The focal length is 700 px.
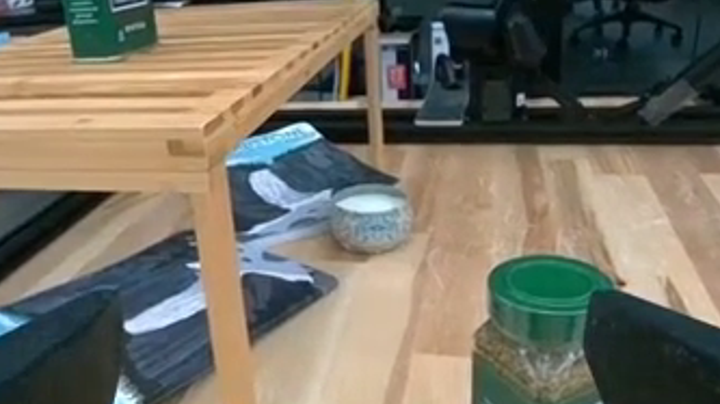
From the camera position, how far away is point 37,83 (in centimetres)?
35.5

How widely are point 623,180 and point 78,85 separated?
0.471m

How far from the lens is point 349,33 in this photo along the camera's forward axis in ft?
1.611

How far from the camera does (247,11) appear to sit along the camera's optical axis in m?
0.578

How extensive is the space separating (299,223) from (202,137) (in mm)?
310

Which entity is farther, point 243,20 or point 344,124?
point 344,124

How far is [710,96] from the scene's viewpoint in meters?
0.744

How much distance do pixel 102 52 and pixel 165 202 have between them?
0.888ft

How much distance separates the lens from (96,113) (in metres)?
0.286

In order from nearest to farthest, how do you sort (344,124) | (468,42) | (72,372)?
(72,372), (468,42), (344,124)

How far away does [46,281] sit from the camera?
50.7cm

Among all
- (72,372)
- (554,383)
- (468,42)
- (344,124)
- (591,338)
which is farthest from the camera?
(344,124)

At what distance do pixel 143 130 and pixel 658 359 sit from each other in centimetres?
21.3

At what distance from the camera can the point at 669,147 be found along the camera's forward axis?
0.699 m

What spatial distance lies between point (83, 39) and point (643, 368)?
0.374m

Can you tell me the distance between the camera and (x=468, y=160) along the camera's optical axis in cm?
70.0

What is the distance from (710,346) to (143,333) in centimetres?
37.1

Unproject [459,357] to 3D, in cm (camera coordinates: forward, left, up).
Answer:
(40.6, -5.5, -8.9)

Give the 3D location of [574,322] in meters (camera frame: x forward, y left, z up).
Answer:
(0.235, -0.069, -0.040)

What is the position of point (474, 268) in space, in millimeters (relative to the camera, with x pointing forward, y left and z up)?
(499, -78, -47)

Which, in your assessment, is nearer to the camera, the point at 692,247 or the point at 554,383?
the point at 554,383

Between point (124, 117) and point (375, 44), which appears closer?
point (124, 117)

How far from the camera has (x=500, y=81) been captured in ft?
2.416
